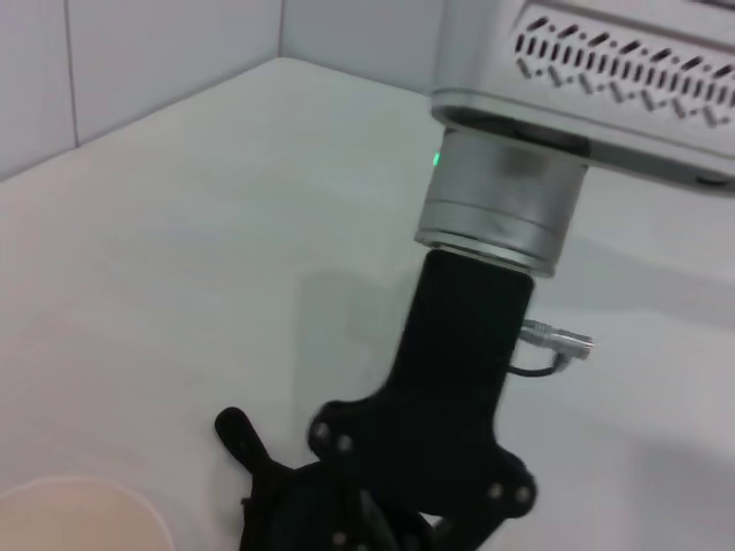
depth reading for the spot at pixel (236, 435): 36.2 cm
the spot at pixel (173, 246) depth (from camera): 51.3 cm
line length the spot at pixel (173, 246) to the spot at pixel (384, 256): 15.9 cm
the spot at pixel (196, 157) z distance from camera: 63.8 cm
